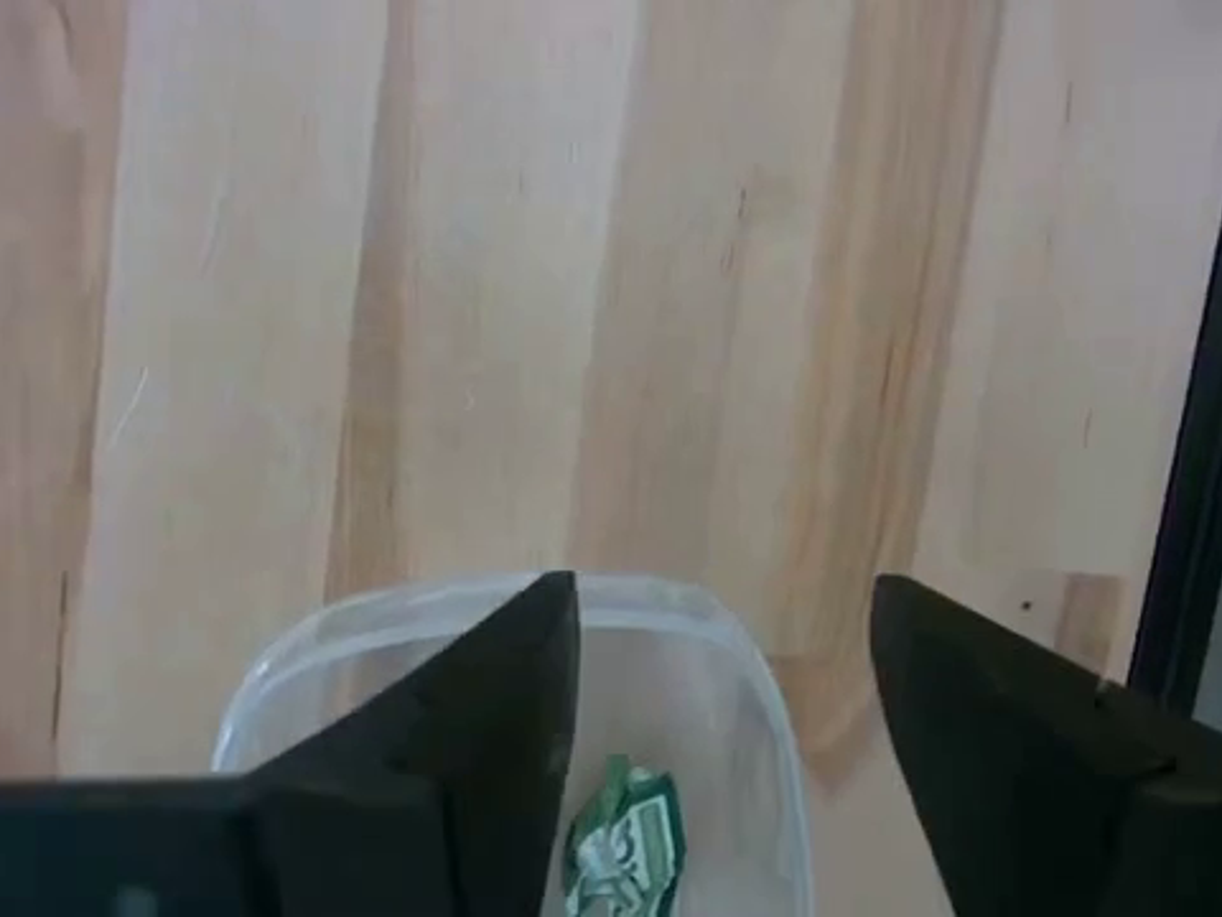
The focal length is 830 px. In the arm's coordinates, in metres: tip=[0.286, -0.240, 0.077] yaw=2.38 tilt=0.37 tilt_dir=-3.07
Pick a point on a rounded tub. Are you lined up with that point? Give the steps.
Rounded tub: pixel (342, 681)
Spot straight below the gripper: (616, 530)
Gap right in the picture ≈ -0.058 m
Gap up in the picture ≈ -0.030 m
Picture right, in the arm's axes = (cos(yaw), sin(yaw)) = (cos(2.38), sin(2.38)) = (-0.724, 0.690)
Picture up, in the arm's axes = (-sin(yaw), cos(yaw)) = (-0.690, -0.724)
Move = gap right × picture right + gap up × picture up = -0.058 × (-0.724, 0.690) + (-0.030) × (-0.690, -0.724) = (0.063, -0.018) m
Goal = tip + move = (0.286, -0.240) + (0.063, -0.018) = (0.349, -0.258) m
Distance to move = √(0.063² + (-0.018)²) = 0.066 m
Lined up (within 0.02 m)? 0.066 ≥ 0.02, so no
